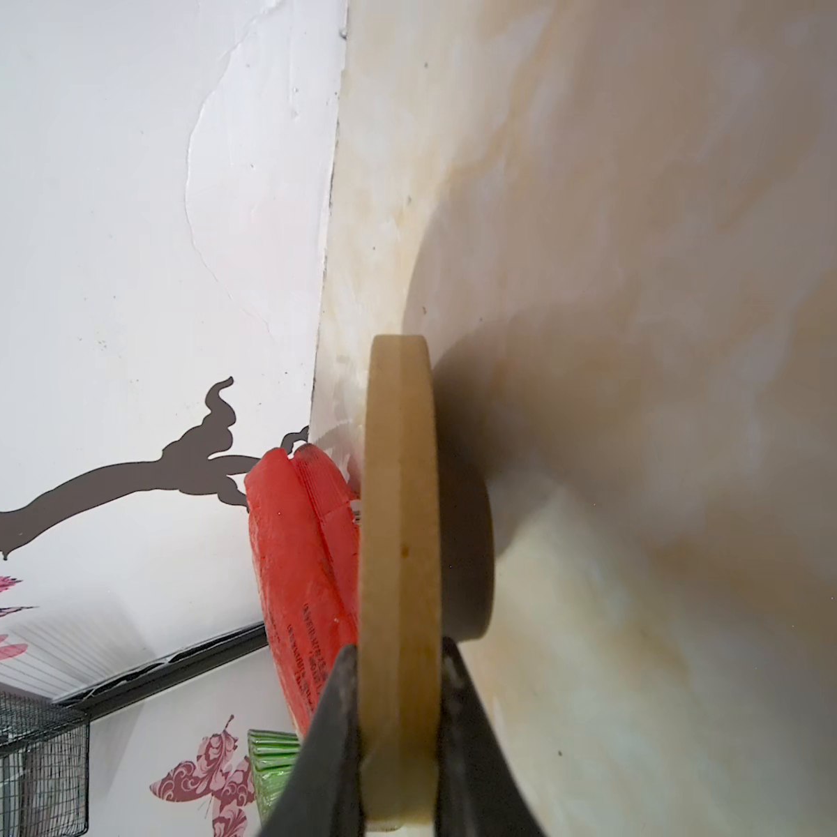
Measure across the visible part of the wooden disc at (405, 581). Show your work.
True size ≈ 1.3 cm
Endpoints: (359, 581), (441, 582)
Size in pixels = √((441 − 359)² + (582 − 581)²) = 82 px
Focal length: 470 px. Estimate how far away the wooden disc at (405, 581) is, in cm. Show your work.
Depth = focal length × true size ÷ size in pixels = 470 × 1.3 ÷ 82 = 7.5 cm
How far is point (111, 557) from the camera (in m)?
0.49
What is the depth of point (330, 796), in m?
0.06
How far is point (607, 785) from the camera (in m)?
0.11
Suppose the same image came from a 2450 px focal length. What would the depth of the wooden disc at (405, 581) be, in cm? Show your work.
Depth = focal length × true size ÷ size in pixels = 2450 × 1.3 ÷ 82 = 38.8 cm
